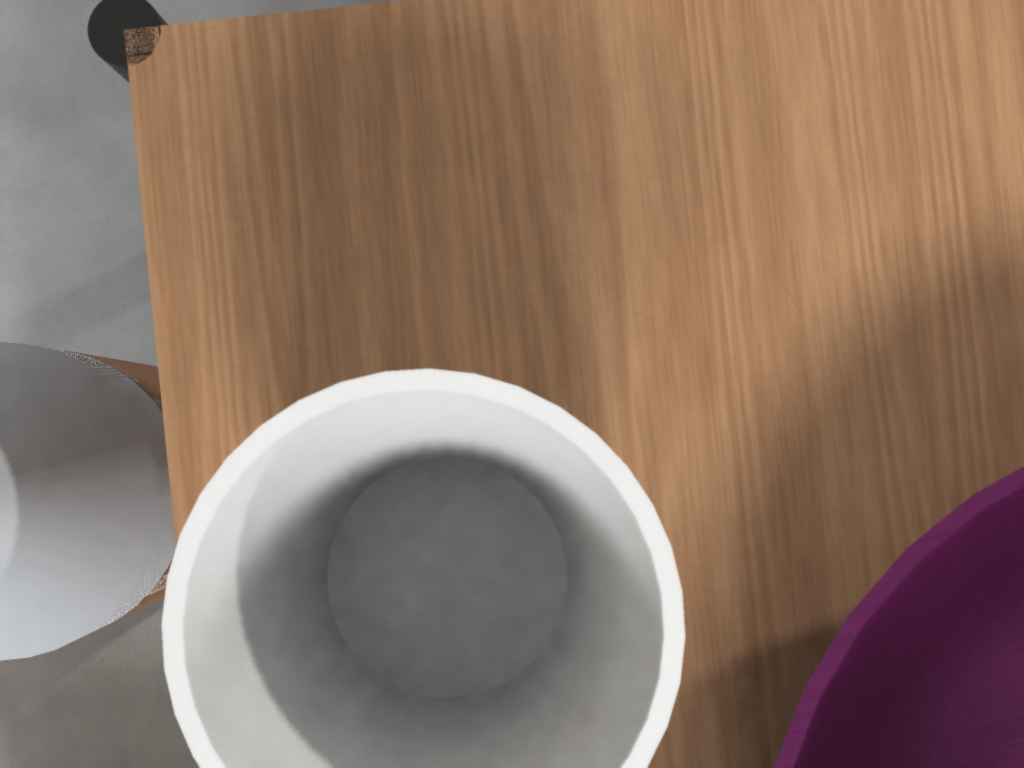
In this image, is the cup seen at x=423, y=589 over 70 cm away from the camera? Return a boolean. -> False
Estimate the distance that separates the cup seen at x=423, y=589 and the spot at x=887, y=419. (Unit: cm) -> 9.7 cm
quick q: the spot at x=493, y=405 under 16 cm from the cam? Return a boolean. -> False
